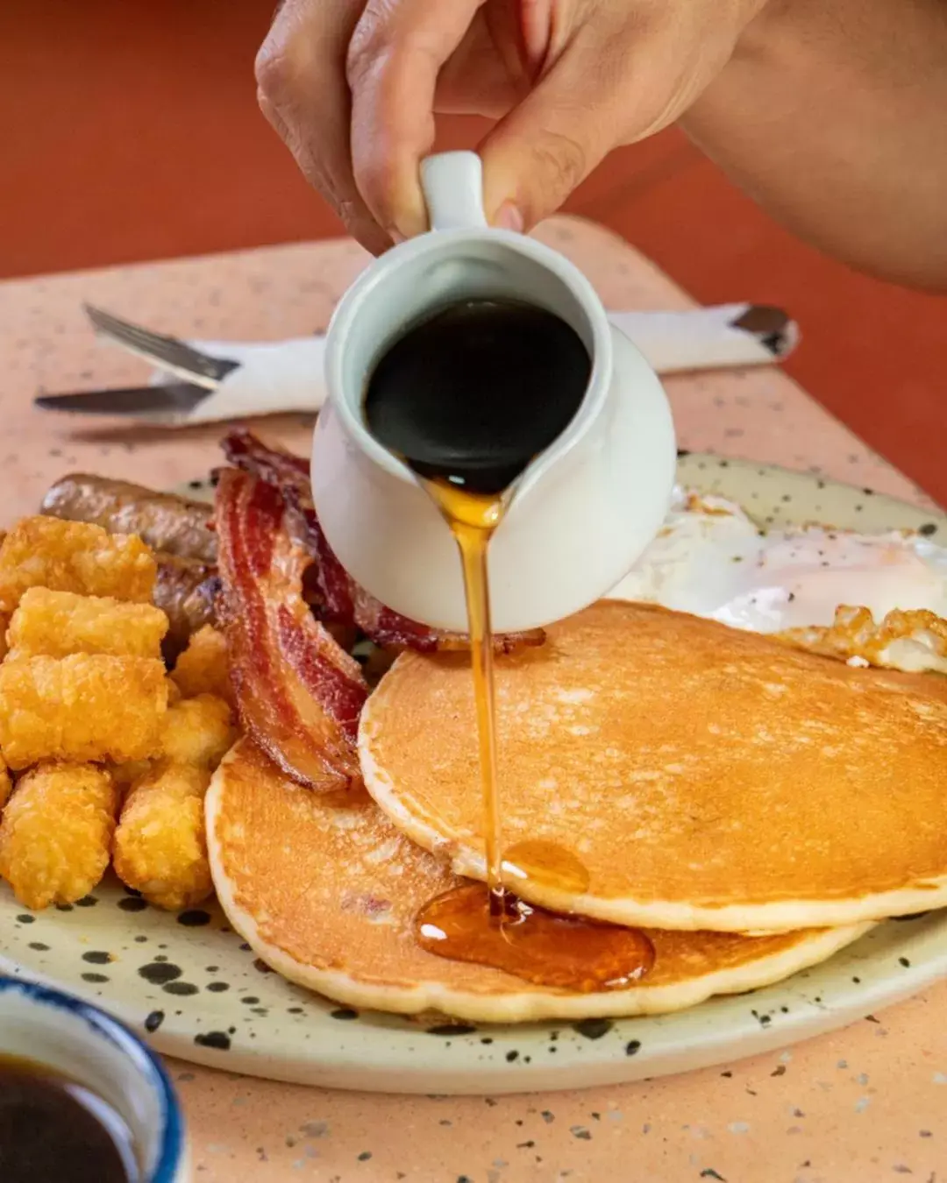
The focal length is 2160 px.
The white folded napkin, length end to end? Answer in a sentence.
I'd say 7.4 in.
The tater tot @ (84,626), length end to end? Answer in a sentence.
I'd say 1.3 in.
Edge to edge, how wide is the white ceramic pitcher? Tell me briefly.
2.6 in
In this picture, how far from the camera is the golden pancake @ (378,892)? Answer in a sentence.
That's 16.9 in.
